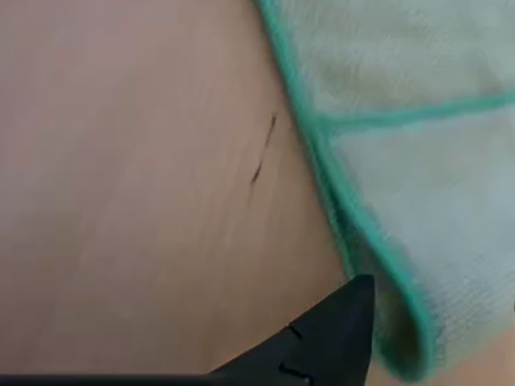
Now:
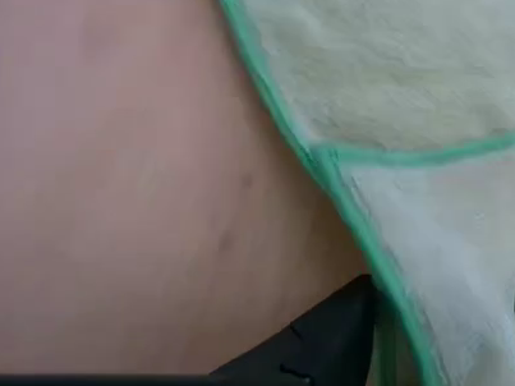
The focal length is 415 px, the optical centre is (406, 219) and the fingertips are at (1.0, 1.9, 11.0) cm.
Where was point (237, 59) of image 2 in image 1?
[258, 20]
